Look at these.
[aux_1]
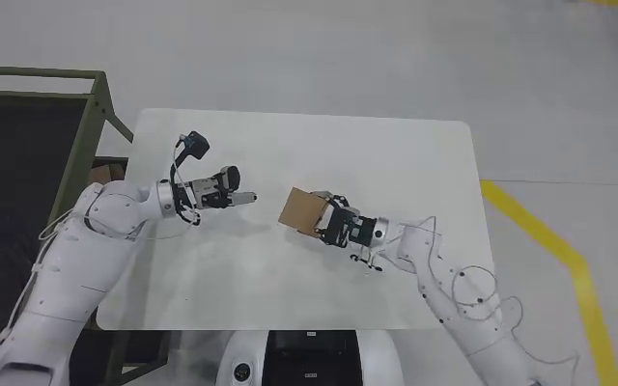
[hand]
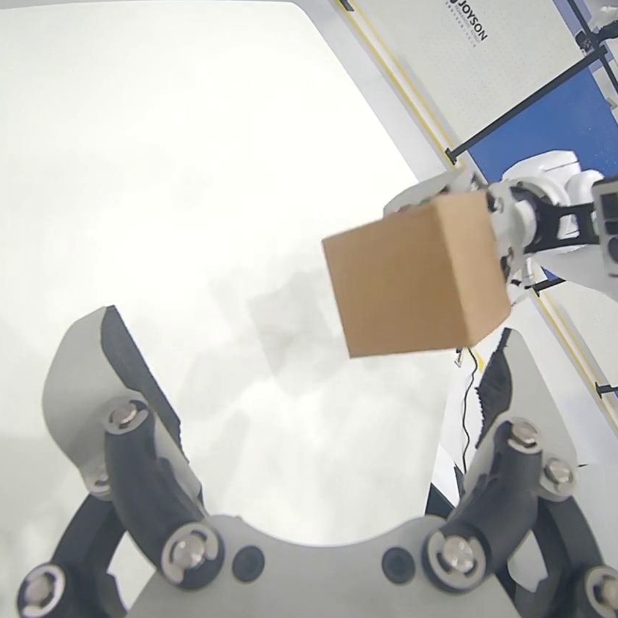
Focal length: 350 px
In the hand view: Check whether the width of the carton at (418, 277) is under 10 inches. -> yes
